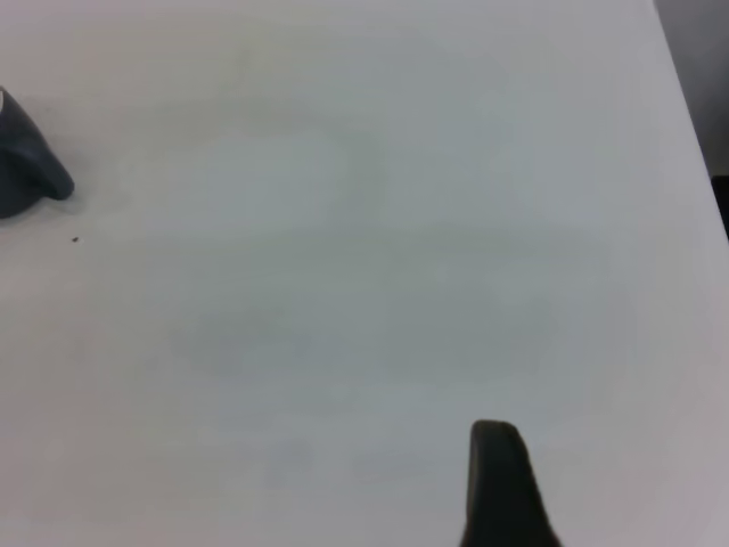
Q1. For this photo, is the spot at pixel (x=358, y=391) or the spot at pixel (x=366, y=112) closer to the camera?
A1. spot at pixel (x=358, y=391)

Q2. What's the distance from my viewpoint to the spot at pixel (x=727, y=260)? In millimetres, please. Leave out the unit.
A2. 540

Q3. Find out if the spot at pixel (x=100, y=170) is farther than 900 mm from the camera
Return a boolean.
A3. False

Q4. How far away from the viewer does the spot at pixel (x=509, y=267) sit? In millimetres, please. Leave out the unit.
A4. 539

